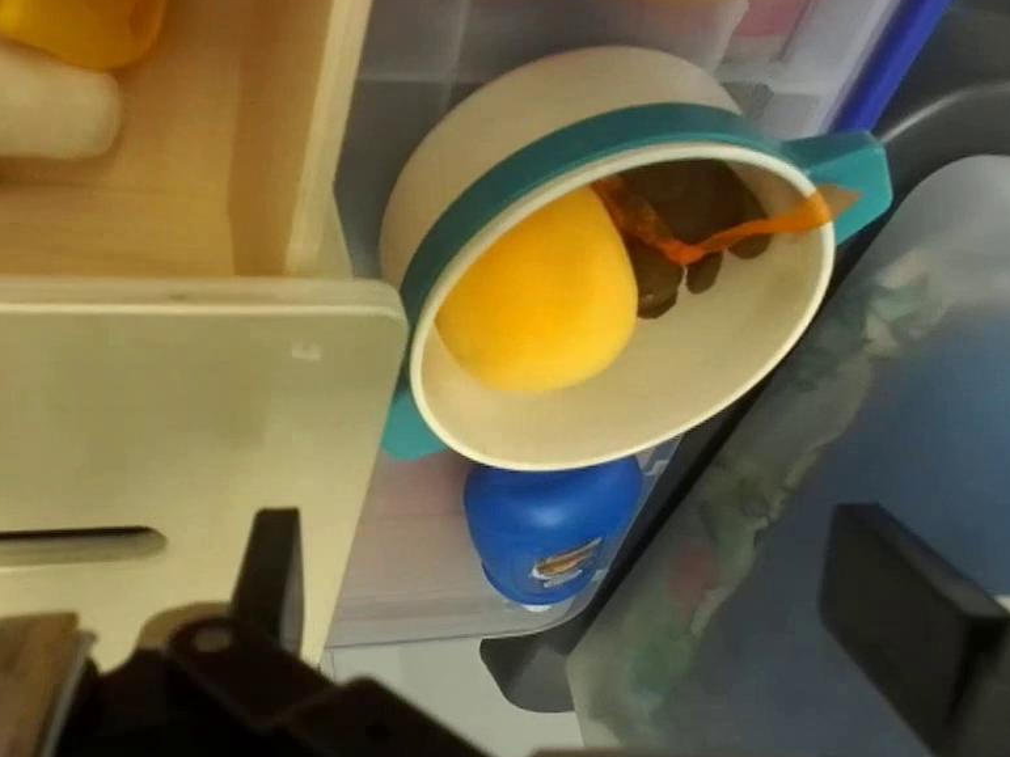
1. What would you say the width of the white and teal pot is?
0.126 m
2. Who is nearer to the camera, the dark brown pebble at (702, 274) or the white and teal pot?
the white and teal pot
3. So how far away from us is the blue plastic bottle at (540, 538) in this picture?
0.379 m
